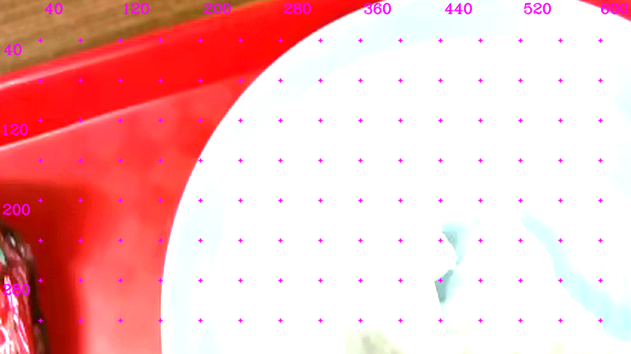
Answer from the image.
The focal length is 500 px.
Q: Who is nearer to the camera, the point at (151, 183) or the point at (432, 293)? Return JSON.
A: {"answer": "point at (432, 293)"}
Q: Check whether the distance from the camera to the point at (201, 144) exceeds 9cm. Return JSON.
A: {"answer": true}
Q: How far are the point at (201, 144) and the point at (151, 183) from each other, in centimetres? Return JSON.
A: {"answer_cm": 2}
